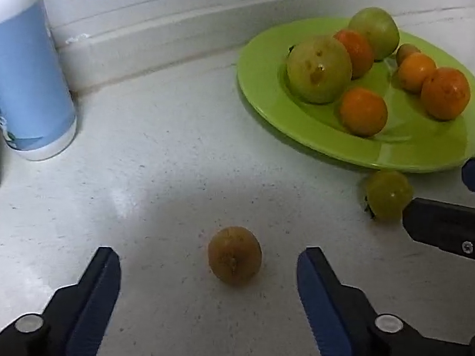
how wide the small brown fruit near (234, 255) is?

Approximately 0.026 meters.

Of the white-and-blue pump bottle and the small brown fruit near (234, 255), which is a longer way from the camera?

The white-and-blue pump bottle.

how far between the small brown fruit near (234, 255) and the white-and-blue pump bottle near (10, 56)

Approximately 0.172 meters.

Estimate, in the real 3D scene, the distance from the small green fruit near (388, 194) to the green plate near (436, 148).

Approximately 0.071 meters.

